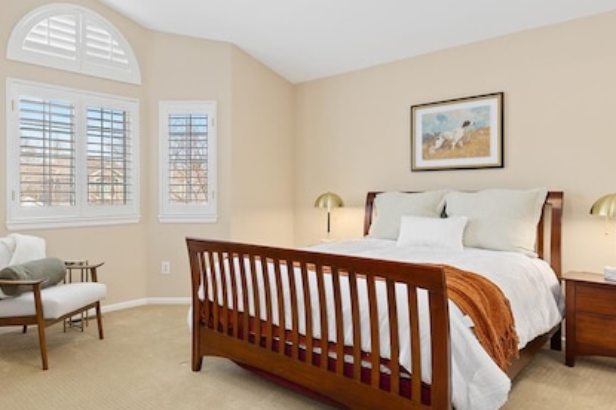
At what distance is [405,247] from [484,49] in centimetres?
191

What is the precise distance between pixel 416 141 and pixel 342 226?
1218mm

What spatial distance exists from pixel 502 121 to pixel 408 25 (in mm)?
1146

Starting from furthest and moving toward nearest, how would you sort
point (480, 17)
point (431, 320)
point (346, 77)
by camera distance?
point (346, 77) → point (480, 17) → point (431, 320)

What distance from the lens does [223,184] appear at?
4.67 metres

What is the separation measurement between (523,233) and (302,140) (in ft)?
8.74

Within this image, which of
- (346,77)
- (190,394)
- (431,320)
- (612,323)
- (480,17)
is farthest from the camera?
(346,77)

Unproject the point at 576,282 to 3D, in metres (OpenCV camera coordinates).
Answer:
(1.77, 0.52, 3.32)

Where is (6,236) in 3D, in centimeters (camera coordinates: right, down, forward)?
(-250, 27, 344)

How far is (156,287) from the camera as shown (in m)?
4.61

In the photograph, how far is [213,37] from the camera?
4.52 metres

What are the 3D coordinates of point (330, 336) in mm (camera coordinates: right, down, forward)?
(99, 663, 2331)

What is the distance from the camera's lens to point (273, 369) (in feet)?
8.43

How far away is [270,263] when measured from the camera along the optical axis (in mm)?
2729

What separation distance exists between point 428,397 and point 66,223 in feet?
11.1

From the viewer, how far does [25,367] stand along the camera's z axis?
288 centimetres

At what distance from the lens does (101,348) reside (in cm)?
330

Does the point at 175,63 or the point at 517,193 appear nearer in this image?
the point at 517,193

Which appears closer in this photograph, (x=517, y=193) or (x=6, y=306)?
(x=6, y=306)

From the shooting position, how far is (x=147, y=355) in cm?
320

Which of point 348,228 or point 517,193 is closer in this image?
point 517,193

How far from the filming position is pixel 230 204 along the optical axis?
15.3 ft

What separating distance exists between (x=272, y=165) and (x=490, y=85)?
232 centimetres
